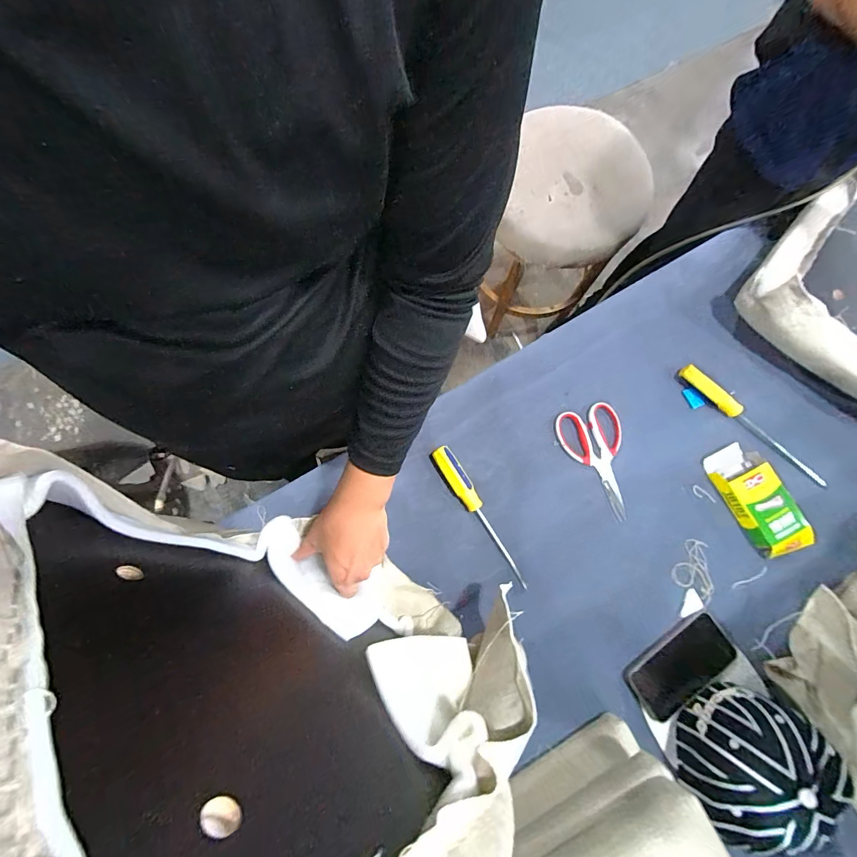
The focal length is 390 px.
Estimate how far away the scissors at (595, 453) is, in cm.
65.0
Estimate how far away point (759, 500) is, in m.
0.611
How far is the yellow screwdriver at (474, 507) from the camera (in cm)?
61.6
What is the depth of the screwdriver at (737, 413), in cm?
66.2
